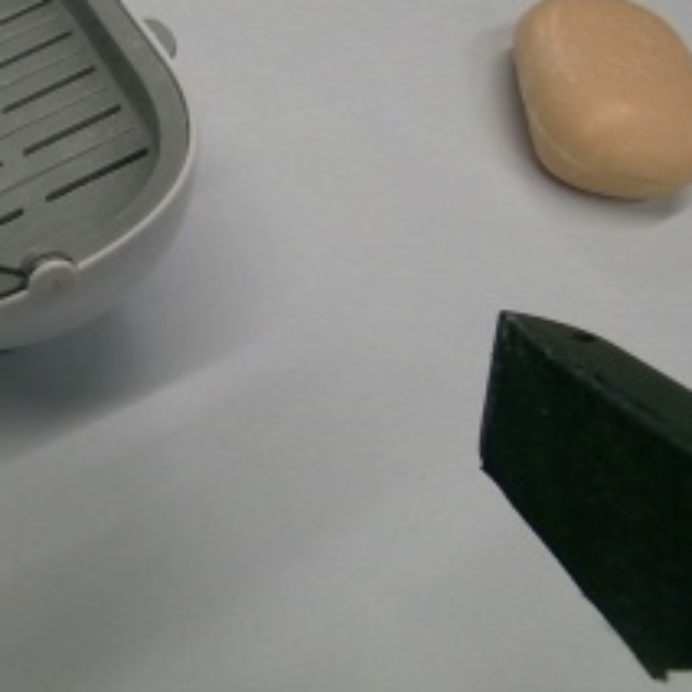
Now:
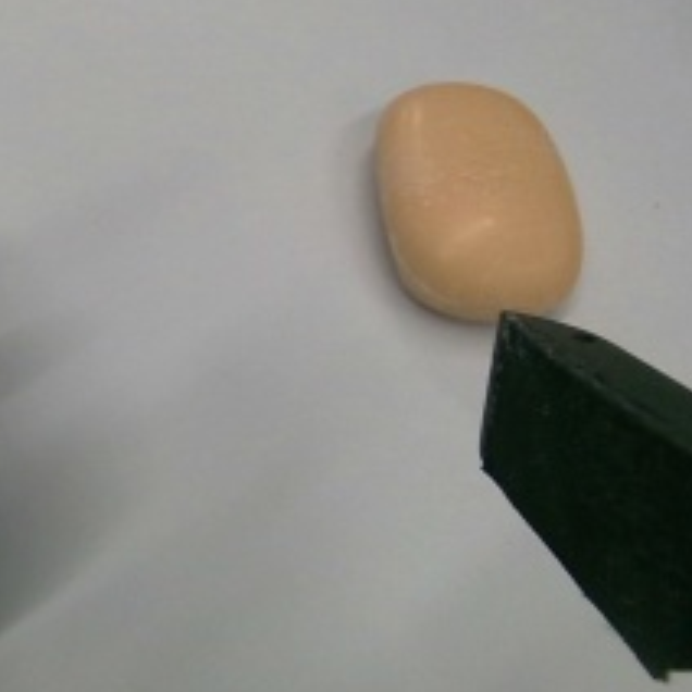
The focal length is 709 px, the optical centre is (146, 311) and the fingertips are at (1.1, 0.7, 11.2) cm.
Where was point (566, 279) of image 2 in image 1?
out of view
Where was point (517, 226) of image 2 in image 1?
[656, 108]
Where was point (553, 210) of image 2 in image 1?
[691, 98]
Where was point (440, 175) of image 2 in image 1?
[586, 58]
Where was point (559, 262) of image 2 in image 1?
out of view
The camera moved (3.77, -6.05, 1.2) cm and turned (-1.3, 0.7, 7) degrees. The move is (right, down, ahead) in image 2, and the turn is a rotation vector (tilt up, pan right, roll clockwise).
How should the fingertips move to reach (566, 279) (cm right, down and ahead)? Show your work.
In image 1: out of view, so can't triangulate
Depth by eye ~ 19.9 cm
Right of the camera = (x - centre x) * depth / focal length = (566 - 146) * 19.9 / 709 = 11.8 cm
Down from the camera = (y - centre y) * depth / focal length = (279 - 311) * 19.9 / 709 = -0.9 cm
Offset = (right, down, depth) - fingertips = (11.8, -0.9, 19.9) - (1.1, 0.7, 11.2) = (10.7, -1.6, 8.7) cm
Would the fingertips close on that exact spot? no
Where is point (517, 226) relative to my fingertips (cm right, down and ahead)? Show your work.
In image 1: (656, 108)
Lens distortion: small
Corrected for the turn = (656, 108) rotated by (1.3, -0.7, -7) degrees = (617, 32)
Disparity in y = 32 - 226 = -194 px
Pixels from centre = 32 - 311 = -279 px
Depth = (focal length * move down - pixels from centre * move ahead) / disparity = (709 * (-6.05) - (-279) * 1.2) / (-194) = (-4289.45 - (-334.8)) / (-194) = -3954.65 / (-194) = 20.4 cm
Right of the camera = (x - centre x) * depth / focal length = (517 - 146) * 20.4 / 709 = 10.7 cm
Down from the camera = (y - centre y) * depth / focal length = (226 - 311) * 20.4 / 709 = -2.4 cm
Offset = (right, down, depth) - fingertips = (10.7, -2.4, 20.4) - (1.1, 0.7, 11.2) = (9.6, -3.1, 9.2) cm
Would the fingertips close on that exact spot? no
